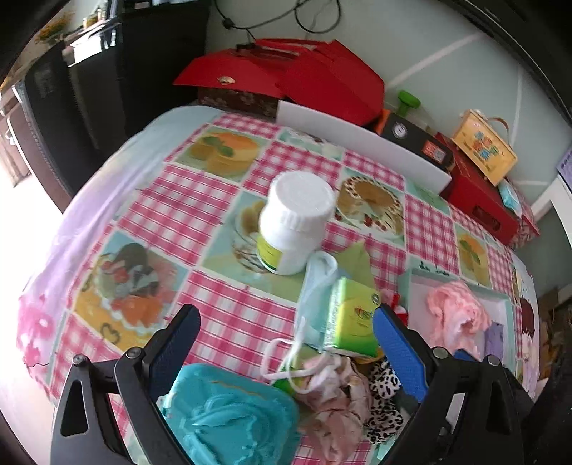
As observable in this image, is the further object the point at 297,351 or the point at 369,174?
the point at 369,174

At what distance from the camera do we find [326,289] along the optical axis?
0.185 m

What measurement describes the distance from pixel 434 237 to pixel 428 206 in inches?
2.72

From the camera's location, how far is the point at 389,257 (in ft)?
0.871

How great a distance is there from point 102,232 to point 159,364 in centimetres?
23.5

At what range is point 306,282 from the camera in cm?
18.5

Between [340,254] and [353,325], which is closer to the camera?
[353,325]

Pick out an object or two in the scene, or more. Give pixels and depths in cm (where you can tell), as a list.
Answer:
- white board (360, 143): 38.6 cm
- yellow carton (482, 147)
- pale pink cloth (336, 396): 13.6 cm
- white pill bottle (293, 221): 15.4 cm
- pink checked cloth (229, 318): 19.9 cm
- black gauge box (411, 136): 34.3 cm

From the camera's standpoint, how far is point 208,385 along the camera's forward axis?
0.100 m

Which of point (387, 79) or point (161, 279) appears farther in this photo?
point (387, 79)

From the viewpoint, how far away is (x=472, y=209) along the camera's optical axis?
16.10 inches

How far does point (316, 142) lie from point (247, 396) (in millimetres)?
372

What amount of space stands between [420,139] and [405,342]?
432mm

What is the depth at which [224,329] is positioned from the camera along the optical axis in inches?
7.60

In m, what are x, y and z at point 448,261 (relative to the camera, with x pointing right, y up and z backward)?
(0.264, -0.024, -0.282)

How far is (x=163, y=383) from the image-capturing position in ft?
0.205

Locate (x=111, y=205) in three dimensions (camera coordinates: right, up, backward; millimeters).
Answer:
(-233, 55, -223)

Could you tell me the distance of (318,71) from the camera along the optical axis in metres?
0.309
